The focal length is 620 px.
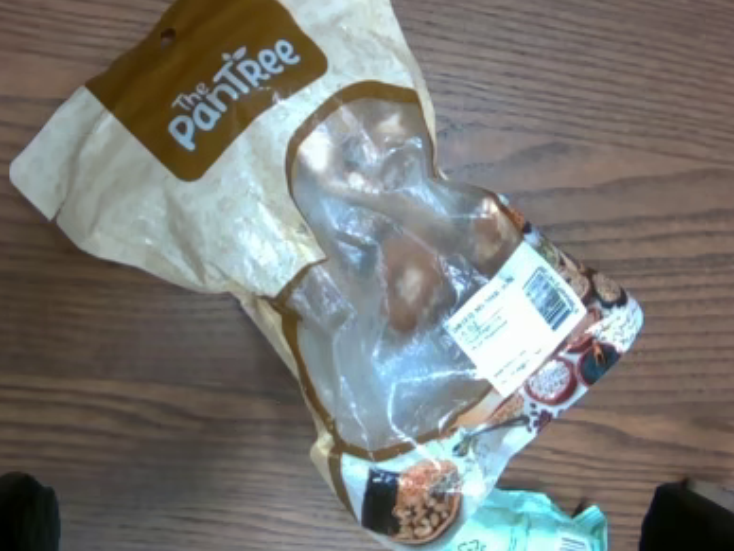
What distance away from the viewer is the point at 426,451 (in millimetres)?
230

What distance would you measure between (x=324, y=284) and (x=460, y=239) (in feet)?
0.195

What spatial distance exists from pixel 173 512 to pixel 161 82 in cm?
16.8

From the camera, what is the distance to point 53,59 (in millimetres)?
231

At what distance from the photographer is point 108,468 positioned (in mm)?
241

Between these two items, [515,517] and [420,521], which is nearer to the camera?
[420,521]

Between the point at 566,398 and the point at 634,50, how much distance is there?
0.159m

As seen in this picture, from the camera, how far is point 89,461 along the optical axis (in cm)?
24.0

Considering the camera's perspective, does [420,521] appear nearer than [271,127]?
No

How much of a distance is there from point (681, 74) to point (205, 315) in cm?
23.8

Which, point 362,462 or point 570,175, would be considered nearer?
point 362,462

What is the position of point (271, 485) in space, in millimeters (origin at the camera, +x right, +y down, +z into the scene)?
(-41, 89, 256)

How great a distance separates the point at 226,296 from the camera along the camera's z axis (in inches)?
9.78

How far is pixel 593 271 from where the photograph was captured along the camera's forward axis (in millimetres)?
255

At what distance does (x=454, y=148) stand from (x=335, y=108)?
2.70 inches

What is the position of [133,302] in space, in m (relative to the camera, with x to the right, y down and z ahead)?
(-0.093, 0.011, 0.241)

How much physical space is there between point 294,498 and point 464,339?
10.1 centimetres

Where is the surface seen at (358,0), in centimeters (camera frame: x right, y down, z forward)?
(-0.3, -10.0, 22.8)

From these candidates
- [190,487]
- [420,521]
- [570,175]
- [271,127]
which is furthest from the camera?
[570,175]

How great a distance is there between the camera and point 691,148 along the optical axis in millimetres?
289

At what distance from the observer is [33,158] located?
21.8cm

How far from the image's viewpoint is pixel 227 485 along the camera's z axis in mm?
252

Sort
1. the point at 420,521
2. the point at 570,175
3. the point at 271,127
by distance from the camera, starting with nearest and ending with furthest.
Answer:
the point at 271,127 < the point at 420,521 < the point at 570,175
